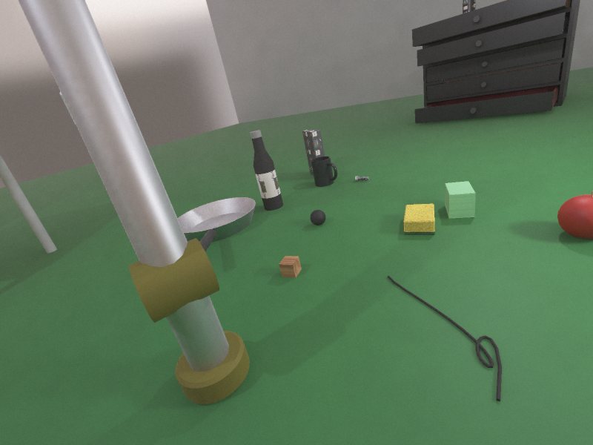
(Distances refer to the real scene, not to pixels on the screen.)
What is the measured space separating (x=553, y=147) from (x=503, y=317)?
809 mm

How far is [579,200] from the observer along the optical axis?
463 millimetres

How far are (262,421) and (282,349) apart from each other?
0.309 feet

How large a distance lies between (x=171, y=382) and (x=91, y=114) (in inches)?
12.89

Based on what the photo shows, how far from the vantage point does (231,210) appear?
37.00 inches

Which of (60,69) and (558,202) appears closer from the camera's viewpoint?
(60,69)

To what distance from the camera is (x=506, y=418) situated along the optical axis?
26.9 centimetres

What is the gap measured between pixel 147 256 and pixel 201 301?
7.4cm

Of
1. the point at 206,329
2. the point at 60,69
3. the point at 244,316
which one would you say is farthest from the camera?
the point at 244,316

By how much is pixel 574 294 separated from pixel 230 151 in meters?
2.197

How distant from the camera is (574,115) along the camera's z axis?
118.7 centimetres

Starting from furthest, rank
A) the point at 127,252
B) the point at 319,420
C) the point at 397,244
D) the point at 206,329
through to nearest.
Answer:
the point at 127,252 > the point at 397,244 > the point at 206,329 > the point at 319,420

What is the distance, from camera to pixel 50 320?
58.4cm

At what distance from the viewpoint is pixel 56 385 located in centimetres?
42.1

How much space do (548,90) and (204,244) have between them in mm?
1823

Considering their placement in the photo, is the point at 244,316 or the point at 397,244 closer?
the point at 244,316

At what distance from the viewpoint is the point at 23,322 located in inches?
23.42

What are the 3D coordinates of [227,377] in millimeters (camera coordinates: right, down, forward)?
(-79, 177, 339)

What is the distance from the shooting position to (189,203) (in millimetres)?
1160

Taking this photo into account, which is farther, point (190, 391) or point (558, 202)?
point (558, 202)

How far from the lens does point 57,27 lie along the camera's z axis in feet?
0.822

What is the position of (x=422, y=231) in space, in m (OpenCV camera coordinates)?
(0.250, 0.017, 0.584)

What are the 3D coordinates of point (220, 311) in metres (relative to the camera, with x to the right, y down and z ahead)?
(-0.128, 0.150, 0.497)
